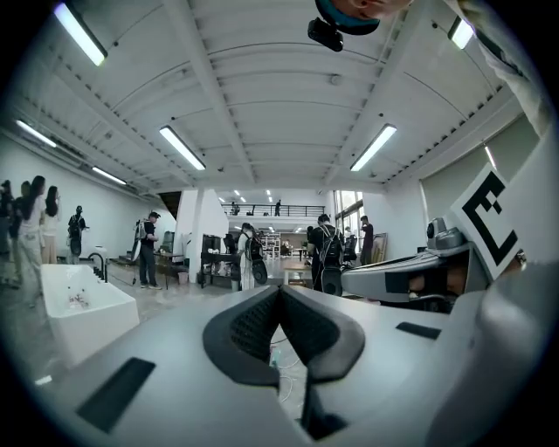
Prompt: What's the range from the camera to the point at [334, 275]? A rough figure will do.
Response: 1.7 meters

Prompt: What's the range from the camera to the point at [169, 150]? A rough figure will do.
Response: 2.1 meters

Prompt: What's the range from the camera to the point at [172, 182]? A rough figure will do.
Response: 3.6 meters

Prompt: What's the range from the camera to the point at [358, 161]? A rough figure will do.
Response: 2.0 meters

